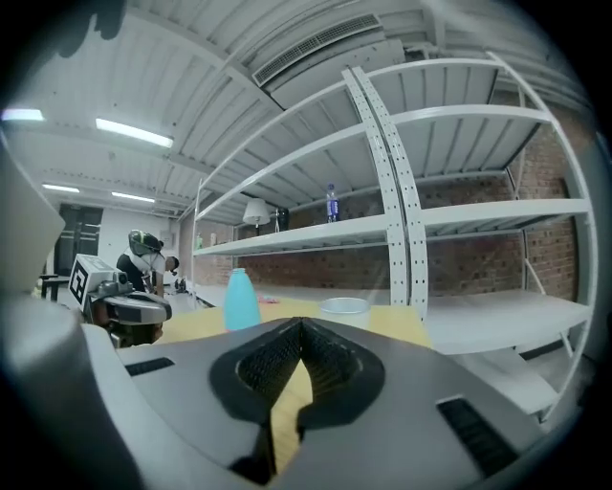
Along the camera's viewing axis, the surface at (387,142) is 42.6 cm out.
Of the surface at (332,138) and the surface at (207,188), nearest the camera position is the surface at (332,138).
Relative to the camera, the surface at (235,155) sits at a depth of 109.7 cm.
The surface at (361,216) lies at roughly 109.4 cm from the camera.
The z-distance from the camera to the surface at (204,307) is 241.9 cm.
The camera is separated from the surface at (171,211) by 409.1 cm.
The surface at (361,216) and the surface at (171,211) sit about 607.1 cm from each other.
